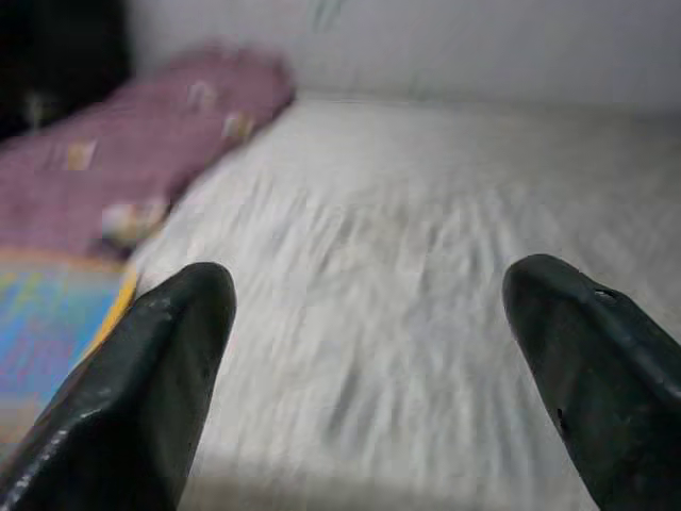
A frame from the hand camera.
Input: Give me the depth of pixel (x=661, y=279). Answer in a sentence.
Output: The range from the camera to pixel (x=661, y=279) is 23.0 inches.
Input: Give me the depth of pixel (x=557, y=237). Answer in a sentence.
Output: The range from the camera to pixel (x=557, y=237) is 26.5 inches.
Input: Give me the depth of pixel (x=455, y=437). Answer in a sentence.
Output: The range from the camera to pixel (x=455, y=437) is 13.8 inches.
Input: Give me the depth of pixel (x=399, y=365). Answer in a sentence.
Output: The range from the camera to pixel (x=399, y=365) is 16.3 inches.
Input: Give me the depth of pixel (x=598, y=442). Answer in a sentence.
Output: The range from the camera to pixel (x=598, y=442) is 2.7 inches.
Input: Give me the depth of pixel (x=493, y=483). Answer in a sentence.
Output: The range from the camera to pixel (x=493, y=483) is 12.5 inches.
